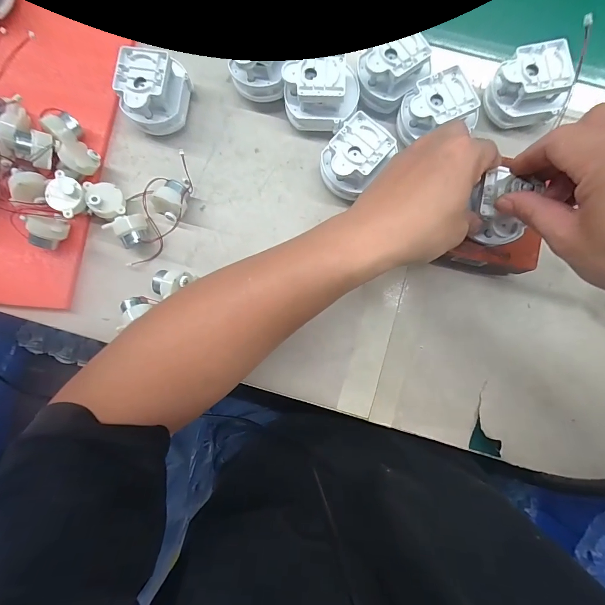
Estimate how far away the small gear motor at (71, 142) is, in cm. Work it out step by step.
Opposite edges: (46, 113), (90, 176)
Physical size ≈ 7.3 cm
Size in pixels = √((90 - 46)² + (176 - 113)²) = 77 px
Focal length ≈ 330 px
Depth = focal length · physical size / size in pixels = 330 · 7.3 / 77 = 31.3 cm
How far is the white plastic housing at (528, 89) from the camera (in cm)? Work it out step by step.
Opposite edges: (487, 84), (572, 84)
Physical size ≈ 7.9 cm
Size in pixels = 572 - 487 = 85 px
Depth = focal length · physical size / size in pixels = 330 · 7.9 / 85 = 30.7 cm
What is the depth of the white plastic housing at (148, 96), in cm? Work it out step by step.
Opposite edges: (152, 48), (152, 135)
Physical size ≈ 8.3 cm
Size in pixels = 135 - 48 = 87 px
Depth = focal length · physical size / size in pixels = 330 · 8.3 / 87 = 31.5 cm
